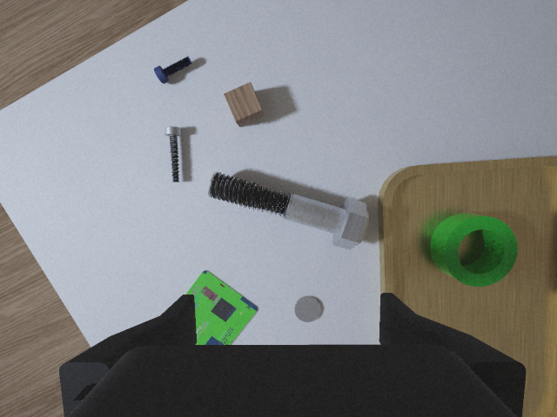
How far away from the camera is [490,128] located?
0.677 ft

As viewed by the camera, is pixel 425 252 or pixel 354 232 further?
pixel 425 252

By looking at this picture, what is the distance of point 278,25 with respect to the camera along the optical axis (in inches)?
7.90

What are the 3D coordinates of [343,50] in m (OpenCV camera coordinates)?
(0.047, -0.115, 0.202)

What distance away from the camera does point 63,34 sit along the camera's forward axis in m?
0.805

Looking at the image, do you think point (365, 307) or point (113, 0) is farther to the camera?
point (113, 0)

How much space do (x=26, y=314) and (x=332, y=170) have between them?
115.9 centimetres

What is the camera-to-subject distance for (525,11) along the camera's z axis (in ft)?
0.648

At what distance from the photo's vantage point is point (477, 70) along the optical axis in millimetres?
202

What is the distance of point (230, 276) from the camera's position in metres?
0.221

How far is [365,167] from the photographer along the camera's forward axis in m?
0.210

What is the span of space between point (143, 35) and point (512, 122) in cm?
28.0

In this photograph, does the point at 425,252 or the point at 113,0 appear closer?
the point at 425,252

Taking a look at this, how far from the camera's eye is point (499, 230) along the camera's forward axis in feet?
0.630

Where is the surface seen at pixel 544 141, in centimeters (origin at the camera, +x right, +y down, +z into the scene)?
(19.9, -5.0, 20.7)

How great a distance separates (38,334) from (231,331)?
1054 mm

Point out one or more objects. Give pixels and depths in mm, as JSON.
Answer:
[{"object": "coin", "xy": [307, 308], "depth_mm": 220}, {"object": "card", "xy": [218, 310], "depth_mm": 223}, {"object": "bolt", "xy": [297, 208], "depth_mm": 189}, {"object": "block", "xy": [244, 104], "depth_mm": 187}, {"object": "tray", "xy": [501, 305], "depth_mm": 217}]

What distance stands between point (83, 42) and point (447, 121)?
1.011 metres
